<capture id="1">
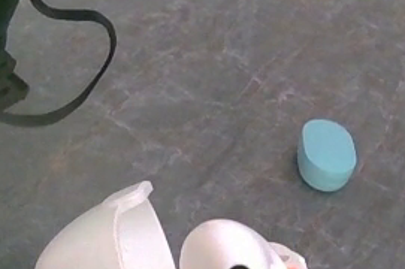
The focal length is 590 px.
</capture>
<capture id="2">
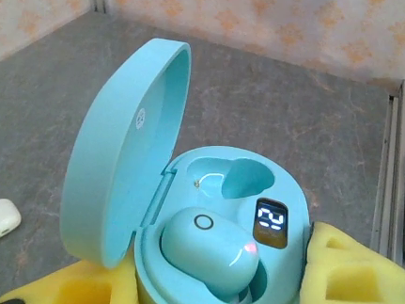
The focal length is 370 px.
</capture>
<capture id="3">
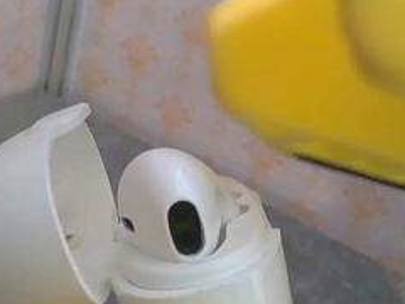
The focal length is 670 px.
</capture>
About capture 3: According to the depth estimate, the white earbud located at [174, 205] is seventy-one millimetres from the camera.
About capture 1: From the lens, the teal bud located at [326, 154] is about four hundred twenty-seven millimetres away.
